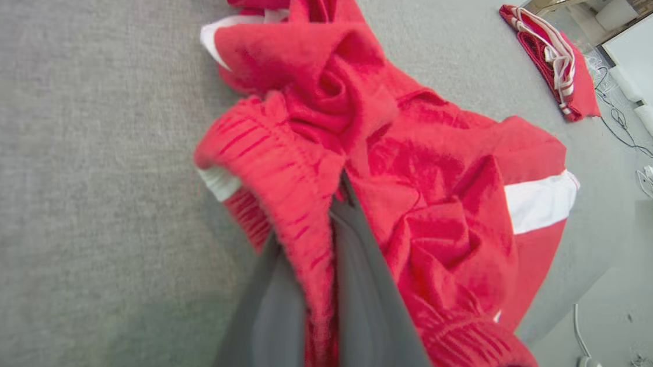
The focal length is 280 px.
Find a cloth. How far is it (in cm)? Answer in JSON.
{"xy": [557, 58], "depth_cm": 35.9}
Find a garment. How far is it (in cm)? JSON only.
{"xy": [464, 183], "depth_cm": 16.4}
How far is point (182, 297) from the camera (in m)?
0.100
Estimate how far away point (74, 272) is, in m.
0.088
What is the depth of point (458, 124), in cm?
17.9
